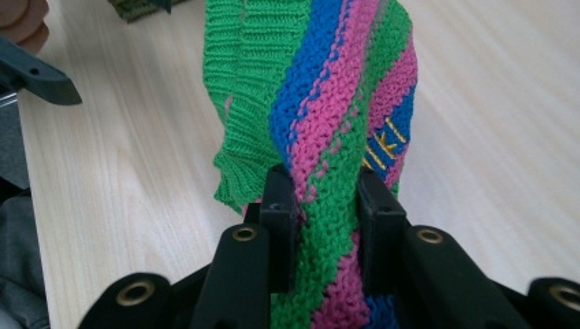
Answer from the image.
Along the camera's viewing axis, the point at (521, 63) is 22.2 cm out.
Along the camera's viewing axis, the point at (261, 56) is 9.6 cm out.
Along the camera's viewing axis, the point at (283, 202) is 7.6 cm out.
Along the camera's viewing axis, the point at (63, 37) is 27.6 cm out.
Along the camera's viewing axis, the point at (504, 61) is 22.4 cm out.
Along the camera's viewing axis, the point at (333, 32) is 9.0 cm out.
